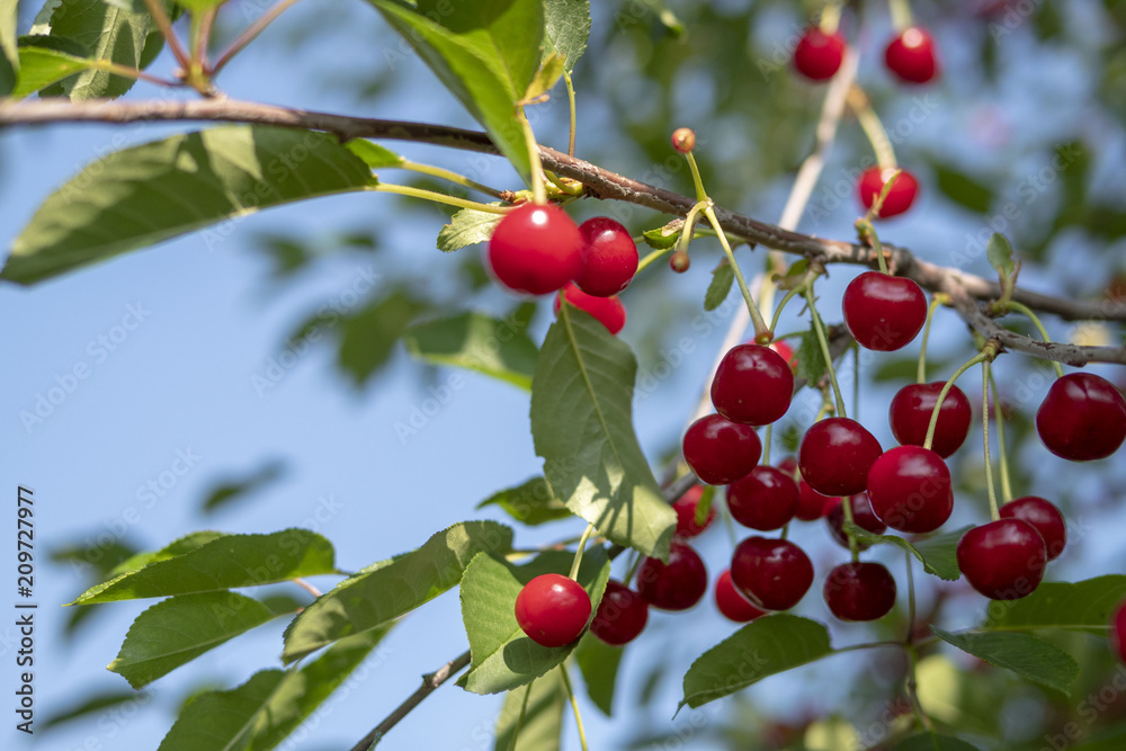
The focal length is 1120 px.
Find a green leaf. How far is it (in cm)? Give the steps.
Location: (222, 566)
Edge pixels: (71, 602), (330, 546)
Apparent size = √((330 - 71)² + (602 - 546)²) = 265 px
True size ≈ 6.8 cm
Distance = focal length × true size / apparent size = 1120 × 6.8 / 265 = 28.7 cm
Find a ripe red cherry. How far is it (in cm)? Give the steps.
Location: (536, 249)
Edge pixels: (489, 260), (581, 238)
Apparent size = √((581 - 489)² + (260 - 238)²) = 95 px
True size ≈ 1.8 cm
Distance = focal length × true size / apparent size = 1120 × 1.8 / 95 = 21.2 cm
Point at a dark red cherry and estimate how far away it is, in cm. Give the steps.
Location: (911, 489)
Edge pixels: (883, 454), (940, 526)
Apparent size = √((940 - 883)² + (526 - 454)²) = 92 px
True size ≈ 2.0 cm
Distance = focal length × true size / apparent size = 1120 × 2.0 / 92 = 24.3 cm
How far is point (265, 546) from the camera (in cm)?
29.1
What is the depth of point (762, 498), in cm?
28.8
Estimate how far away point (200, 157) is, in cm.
22.2
